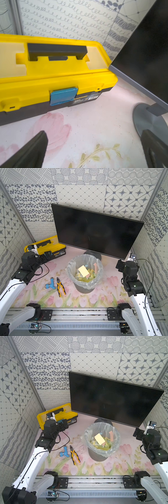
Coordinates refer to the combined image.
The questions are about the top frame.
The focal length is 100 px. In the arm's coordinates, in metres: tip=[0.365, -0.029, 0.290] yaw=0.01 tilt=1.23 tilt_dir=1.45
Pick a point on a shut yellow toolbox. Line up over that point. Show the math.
Shut yellow toolbox: pixel (31, 72)
Going straight down, the gripper lands at: (62, 162)
Gap right in the picture ≈ -0.111 m
Gap up in the picture ≈ 0.122 m
Picture right, in the arm's axes = (cos(yaw), sin(yaw)) = (cos(0.01), sin(0.01)) = (1.000, 0.010)
Picture up, in the arm's axes = (-sin(yaw), cos(yaw)) = (-0.010, 1.000)
Move = gap right · picture right + gap up · picture up = -0.111 · (1.000, 0.010) + 0.122 · (-0.010, 1.000) = (-0.112, 0.121) m
Target = tip + move = (0.365, -0.029) + (-0.112, 0.121) = (0.253, 0.092) m
Length of the move = √((-0.112)² + 0.121²) = 0.165 m
Lined up to begin with (within 0.02 m)? 0.165 ≥ 0.02, so no
